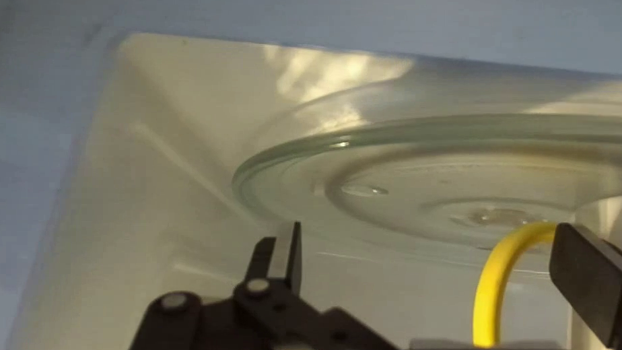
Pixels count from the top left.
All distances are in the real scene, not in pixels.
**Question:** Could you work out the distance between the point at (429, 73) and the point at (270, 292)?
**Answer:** ~69 mm

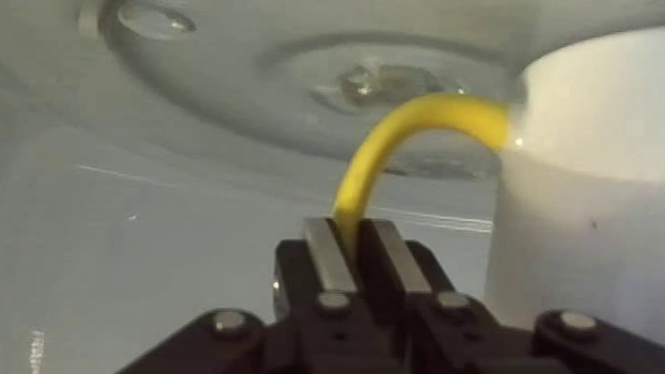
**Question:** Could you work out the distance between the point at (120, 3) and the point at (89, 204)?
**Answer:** ~167 mm

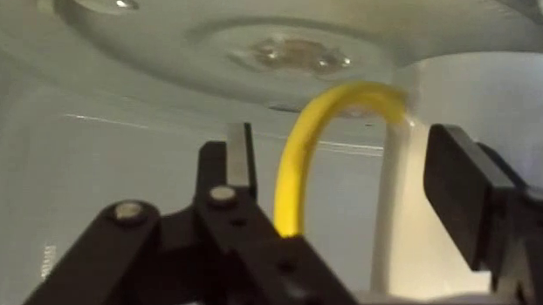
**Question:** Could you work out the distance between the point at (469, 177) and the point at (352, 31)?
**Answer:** ~59 mm

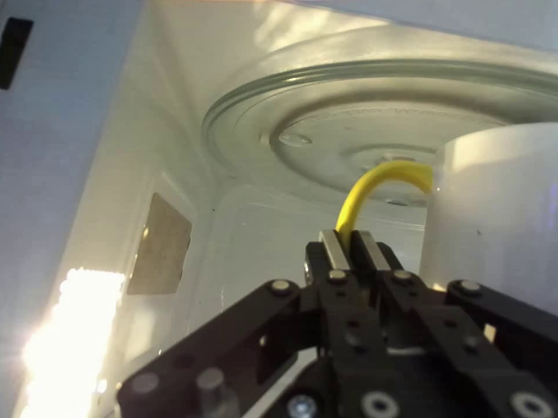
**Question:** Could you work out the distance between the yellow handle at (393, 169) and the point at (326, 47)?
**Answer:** ~61 mm

